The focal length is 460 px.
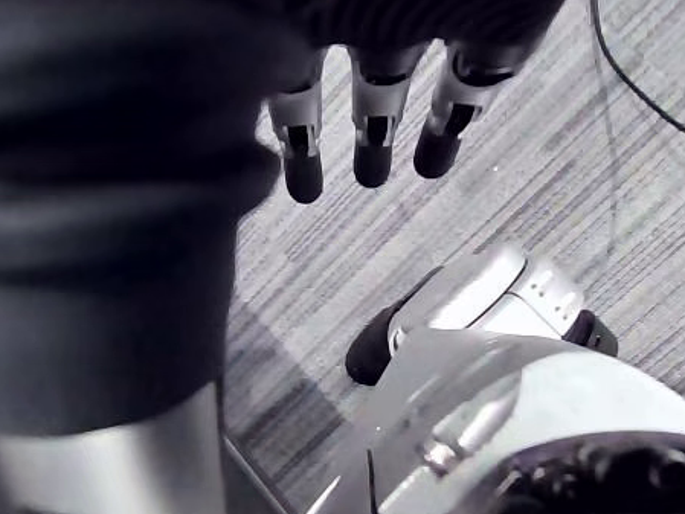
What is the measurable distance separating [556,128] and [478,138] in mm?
84

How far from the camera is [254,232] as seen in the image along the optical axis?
0.636 meters

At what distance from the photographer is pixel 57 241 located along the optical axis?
0.151 ft

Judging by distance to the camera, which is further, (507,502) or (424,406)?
(424,406)

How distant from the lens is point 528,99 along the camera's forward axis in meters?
0.557

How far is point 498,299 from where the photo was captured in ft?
0.995

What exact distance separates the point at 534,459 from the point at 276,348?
1.812 ft

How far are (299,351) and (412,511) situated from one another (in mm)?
526

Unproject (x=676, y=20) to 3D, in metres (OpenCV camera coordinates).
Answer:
(0.355, -0.251, 0.524)

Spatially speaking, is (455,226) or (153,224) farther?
(455,226)

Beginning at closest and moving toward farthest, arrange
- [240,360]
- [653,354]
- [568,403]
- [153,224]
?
[153,224] < [568,403] < [653,354] < [240,360]

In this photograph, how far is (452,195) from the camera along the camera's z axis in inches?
22.51

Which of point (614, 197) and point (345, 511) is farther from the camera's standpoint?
point (614, 197)

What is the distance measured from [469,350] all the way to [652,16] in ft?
1.833

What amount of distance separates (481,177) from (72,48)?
56.2 cm

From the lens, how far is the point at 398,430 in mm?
126

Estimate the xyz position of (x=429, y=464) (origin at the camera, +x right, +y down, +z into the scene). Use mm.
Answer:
(20, 48, 106)

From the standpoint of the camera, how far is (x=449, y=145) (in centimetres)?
17.4

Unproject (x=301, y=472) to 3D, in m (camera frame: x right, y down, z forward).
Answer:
(-0.056, 0.292, 0.606)

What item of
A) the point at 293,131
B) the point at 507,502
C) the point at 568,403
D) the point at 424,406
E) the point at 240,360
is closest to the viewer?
the point at 507,502

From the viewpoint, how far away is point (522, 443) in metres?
0.100

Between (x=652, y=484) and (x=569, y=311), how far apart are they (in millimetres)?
254

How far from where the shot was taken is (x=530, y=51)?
4.37 inches
